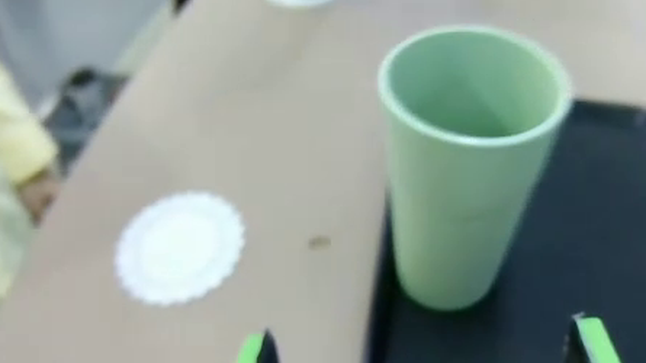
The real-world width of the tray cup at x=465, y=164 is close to 0.076 metres.
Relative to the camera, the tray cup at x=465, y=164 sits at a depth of 0.218 metres.
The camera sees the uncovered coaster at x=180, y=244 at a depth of 0.370 metres.
